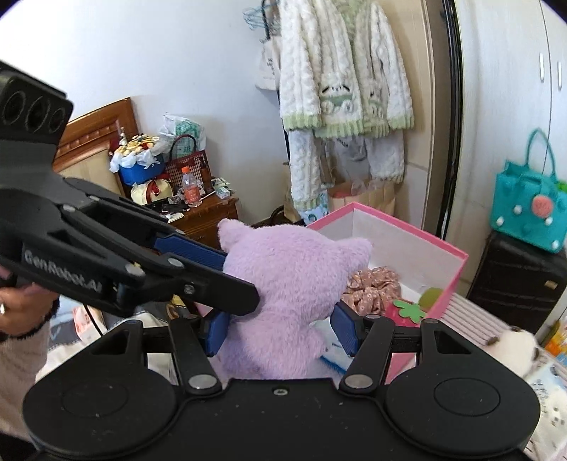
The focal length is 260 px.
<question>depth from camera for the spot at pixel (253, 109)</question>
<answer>131.8 cm</answer>
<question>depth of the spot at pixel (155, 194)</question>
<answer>104.4 cm</answer>
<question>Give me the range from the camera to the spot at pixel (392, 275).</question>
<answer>38.3 cm</answer>
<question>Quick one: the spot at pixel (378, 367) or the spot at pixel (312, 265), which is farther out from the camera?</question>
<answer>the spot at pixel (312, 265)</answer>
